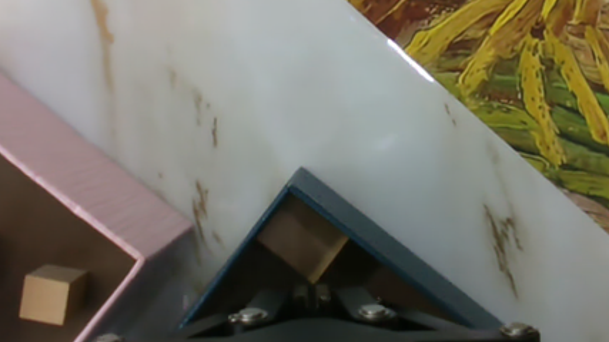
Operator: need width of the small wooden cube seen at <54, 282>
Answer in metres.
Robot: 0.025 m.
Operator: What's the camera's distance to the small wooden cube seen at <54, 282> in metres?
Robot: 0.274 m.
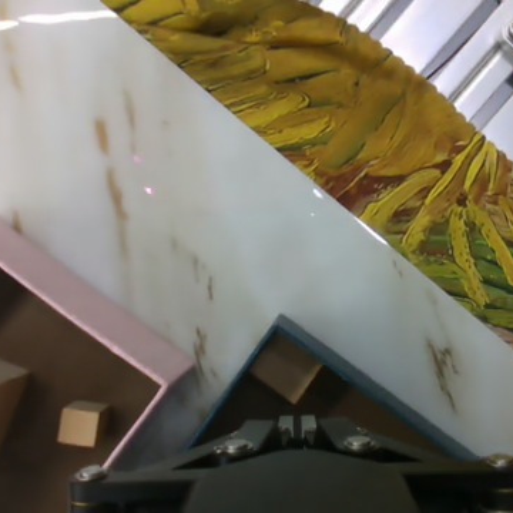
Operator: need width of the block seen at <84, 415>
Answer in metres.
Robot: 0.024 m.
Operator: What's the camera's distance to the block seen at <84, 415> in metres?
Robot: 0.343 m.
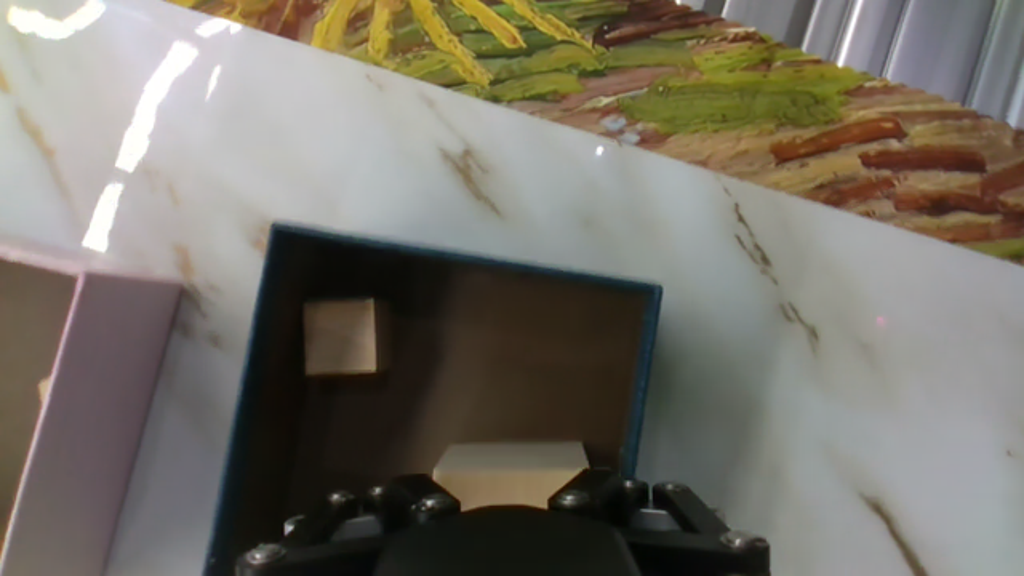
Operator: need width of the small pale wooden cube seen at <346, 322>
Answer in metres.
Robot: 0.034 m.
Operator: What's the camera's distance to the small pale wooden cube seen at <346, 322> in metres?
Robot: 0.304 m.
